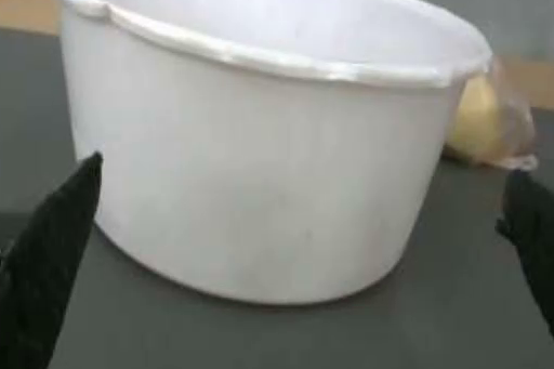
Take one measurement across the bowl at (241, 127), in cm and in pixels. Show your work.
True size ≈ 16.9 cm
Edges: (66, 88), (434, 170)
Apparent size = √((434 - 66)² + (170 - 88)²) = 377 px
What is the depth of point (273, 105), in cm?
18.6
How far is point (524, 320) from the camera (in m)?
0.25
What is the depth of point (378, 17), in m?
0.34
